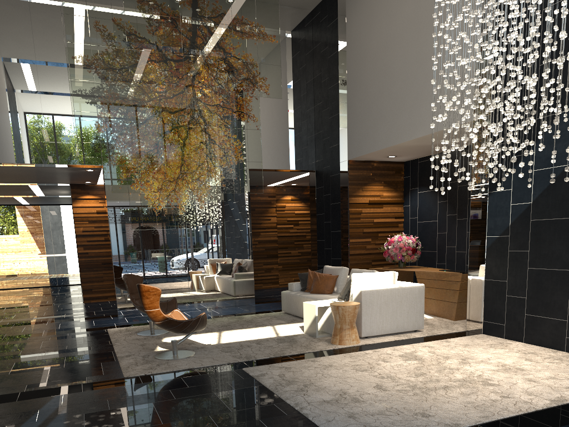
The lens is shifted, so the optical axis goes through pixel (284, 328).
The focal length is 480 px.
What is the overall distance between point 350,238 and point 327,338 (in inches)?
140

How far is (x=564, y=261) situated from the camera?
17.3ft

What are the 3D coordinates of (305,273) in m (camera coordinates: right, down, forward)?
(0.38, -0.98, 8.59)

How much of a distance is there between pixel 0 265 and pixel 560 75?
16.9m

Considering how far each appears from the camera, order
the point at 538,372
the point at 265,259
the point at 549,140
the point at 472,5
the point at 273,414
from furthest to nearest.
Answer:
the point at 265,259, the point at 472,5, the point at 549,140, the point at 538,372, the point at 273,414

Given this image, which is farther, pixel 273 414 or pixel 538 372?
pixel 538 372

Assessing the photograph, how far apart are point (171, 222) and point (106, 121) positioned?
1.87 meters

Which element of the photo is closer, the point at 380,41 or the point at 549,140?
the point at 549,140

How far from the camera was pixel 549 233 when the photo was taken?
542 centimetres

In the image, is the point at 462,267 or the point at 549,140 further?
the point at 462,267

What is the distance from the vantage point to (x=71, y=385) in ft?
15.8

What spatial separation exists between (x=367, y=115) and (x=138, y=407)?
674 centimetres

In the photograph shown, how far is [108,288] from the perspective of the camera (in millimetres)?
11863

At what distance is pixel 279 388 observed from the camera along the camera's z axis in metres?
4.45

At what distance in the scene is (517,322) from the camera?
5949 millimetres

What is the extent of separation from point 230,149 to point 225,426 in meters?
6.47

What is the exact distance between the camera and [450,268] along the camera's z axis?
8.73 metres

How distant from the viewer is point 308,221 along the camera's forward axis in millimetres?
13670

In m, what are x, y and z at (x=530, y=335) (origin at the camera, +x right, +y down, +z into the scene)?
(2.97, 0.08, 5.79)

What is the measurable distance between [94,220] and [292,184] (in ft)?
17.0

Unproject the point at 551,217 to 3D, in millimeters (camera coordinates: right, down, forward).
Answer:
(2993, -1244, 5371)

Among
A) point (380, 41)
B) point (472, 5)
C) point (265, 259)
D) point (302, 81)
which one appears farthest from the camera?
point (265, 259)

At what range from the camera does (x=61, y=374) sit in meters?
5.24
